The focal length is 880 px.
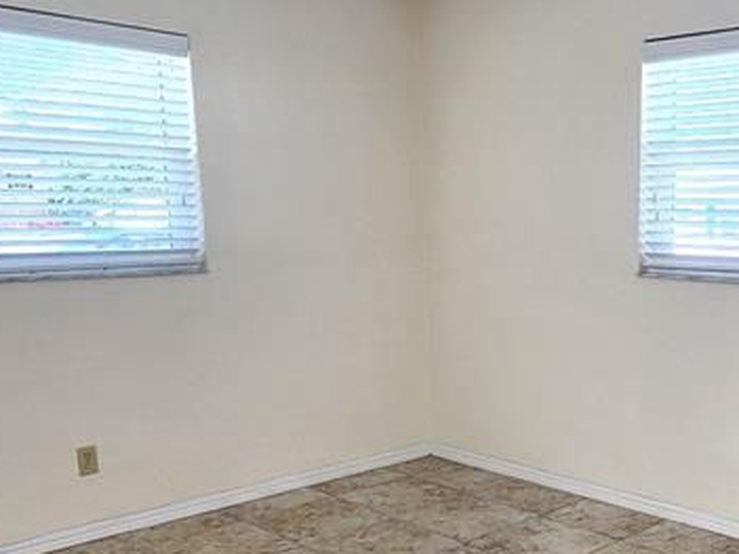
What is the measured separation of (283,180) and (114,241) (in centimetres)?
80

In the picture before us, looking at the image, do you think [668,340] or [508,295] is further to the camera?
[508,295]

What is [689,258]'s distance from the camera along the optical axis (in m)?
3.48

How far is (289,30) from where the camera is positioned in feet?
14.1

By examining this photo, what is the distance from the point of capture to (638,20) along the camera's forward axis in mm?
3627

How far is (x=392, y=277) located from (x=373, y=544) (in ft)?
5.16

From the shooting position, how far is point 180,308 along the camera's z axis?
4.04 meters

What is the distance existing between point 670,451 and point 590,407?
1.59ft

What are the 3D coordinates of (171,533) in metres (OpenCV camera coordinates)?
(-0.80, 1.09, 3.86)

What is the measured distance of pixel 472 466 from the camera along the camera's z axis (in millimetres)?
4600

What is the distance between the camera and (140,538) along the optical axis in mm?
3824

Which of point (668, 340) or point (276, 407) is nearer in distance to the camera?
point (668, 340)

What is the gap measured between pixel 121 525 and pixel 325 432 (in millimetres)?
1033

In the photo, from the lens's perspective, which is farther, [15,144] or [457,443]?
[457,443]

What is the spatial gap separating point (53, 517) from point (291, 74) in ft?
7.03

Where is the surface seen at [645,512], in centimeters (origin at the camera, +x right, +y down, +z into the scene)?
(123, 105, 367)

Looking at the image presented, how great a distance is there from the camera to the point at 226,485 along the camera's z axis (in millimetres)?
4174

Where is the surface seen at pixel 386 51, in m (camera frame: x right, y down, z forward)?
(0.14, -1.09, 4.63)

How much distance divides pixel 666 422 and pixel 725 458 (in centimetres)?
32

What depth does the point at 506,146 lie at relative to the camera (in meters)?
4.29

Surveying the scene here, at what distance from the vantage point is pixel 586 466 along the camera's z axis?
3980 mm
